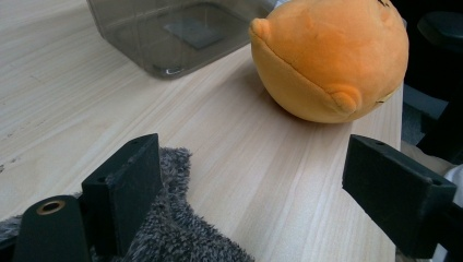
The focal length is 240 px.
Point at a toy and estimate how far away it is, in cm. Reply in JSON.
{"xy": [328, 54], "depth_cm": 17.1}
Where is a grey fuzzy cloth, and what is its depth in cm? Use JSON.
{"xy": [175, 234], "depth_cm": 11.7}
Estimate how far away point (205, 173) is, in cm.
18.3
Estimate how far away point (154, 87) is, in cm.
23.5
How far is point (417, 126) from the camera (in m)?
1.32
